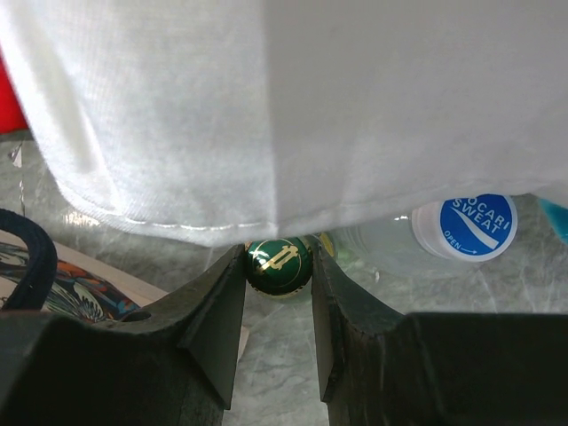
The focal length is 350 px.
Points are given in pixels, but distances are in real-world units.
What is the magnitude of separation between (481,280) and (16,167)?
1.513ft

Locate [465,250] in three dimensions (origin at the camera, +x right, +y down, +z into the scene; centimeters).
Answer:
(5.9, 1.3, 11.7)

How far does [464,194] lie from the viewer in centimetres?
11.5

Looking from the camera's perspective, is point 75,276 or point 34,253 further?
point 75,276

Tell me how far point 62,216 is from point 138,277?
96 millimetres

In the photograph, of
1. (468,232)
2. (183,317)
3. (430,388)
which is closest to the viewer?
(430,388)

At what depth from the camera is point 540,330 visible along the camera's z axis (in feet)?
0.11

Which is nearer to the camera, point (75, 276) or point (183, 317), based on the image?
point (183, 317)

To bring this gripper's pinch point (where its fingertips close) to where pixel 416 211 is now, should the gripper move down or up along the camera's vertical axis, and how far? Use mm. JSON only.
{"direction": "up", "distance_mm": 18}

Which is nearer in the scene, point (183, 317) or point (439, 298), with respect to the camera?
point (183, 317)

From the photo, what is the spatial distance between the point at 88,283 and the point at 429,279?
0.29 meters

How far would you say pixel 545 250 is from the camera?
319mm

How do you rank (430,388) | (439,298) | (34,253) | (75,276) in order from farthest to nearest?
1. (439,298)
2. (75,276)
3. (34,253)
4. (430,388)

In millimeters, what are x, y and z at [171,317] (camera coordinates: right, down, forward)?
(-26, 23, 74)

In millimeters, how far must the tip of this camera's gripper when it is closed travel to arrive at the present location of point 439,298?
232

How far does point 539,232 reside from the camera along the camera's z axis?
31.9 centimetres

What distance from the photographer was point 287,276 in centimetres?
12.9

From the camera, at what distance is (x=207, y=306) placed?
0.273 feet

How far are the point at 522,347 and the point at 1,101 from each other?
0.41 meters

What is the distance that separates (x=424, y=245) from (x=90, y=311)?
0.21 m

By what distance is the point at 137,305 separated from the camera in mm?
306

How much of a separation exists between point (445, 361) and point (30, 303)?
152mm

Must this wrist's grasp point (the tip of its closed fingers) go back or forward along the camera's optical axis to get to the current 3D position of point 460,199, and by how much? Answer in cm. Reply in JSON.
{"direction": "back", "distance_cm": 3.1}

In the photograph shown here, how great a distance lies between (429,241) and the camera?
129 millimetres

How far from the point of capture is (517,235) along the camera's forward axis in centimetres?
32.0

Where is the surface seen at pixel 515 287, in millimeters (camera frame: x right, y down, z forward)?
(207, 71, 318)

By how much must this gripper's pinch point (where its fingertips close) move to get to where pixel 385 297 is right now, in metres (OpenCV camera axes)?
(0.093, 0.062, 0.174)
